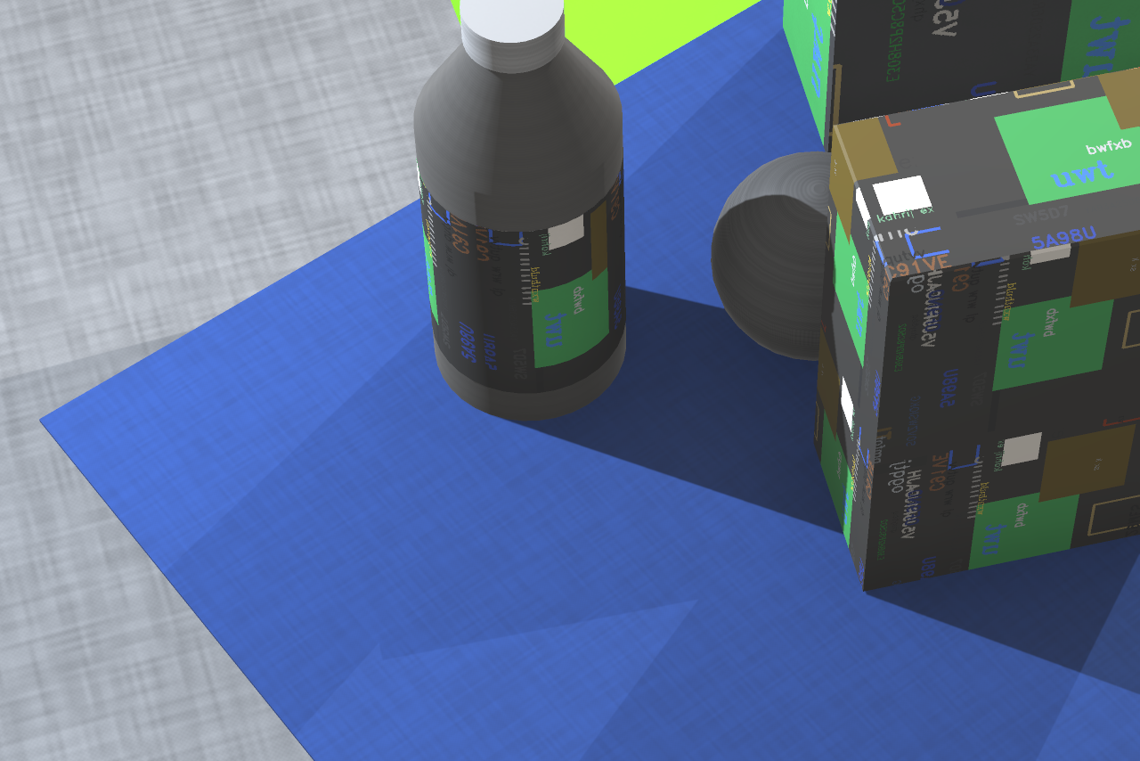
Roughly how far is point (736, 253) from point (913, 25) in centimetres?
10.5

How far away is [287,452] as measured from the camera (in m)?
1.058

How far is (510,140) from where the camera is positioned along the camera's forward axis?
965 mm

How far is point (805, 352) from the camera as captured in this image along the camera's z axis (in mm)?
1046

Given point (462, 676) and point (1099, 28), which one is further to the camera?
point (1099, 28)

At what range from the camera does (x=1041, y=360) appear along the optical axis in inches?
37.10

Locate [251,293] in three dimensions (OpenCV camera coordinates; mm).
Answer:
(-185, -50, 1928)

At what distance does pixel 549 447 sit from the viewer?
1.056 meters

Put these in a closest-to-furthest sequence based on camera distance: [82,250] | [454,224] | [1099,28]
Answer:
[454,224] < [1099,28] < [82,250]

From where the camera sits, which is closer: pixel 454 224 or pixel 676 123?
pixel 454 224

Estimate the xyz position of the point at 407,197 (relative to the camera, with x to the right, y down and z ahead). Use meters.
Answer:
(-0.096, -0.109, 1.969)

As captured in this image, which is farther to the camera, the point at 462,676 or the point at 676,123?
the point at 676,123

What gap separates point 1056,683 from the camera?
100.0cm

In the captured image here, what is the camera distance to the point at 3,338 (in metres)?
1.913

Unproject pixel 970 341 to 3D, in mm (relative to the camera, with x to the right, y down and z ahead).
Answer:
(112, -11, 927)

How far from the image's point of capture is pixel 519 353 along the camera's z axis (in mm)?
1034

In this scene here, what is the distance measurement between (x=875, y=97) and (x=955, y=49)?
0.102 ft

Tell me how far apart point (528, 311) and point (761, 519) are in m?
0.100

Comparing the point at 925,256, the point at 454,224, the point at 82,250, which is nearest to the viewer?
the point at 925,256

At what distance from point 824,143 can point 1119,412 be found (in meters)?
0.192

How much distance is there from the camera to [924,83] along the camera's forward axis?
110.3 centimetres

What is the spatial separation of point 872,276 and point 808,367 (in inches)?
6.19

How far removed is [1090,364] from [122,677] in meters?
0.927
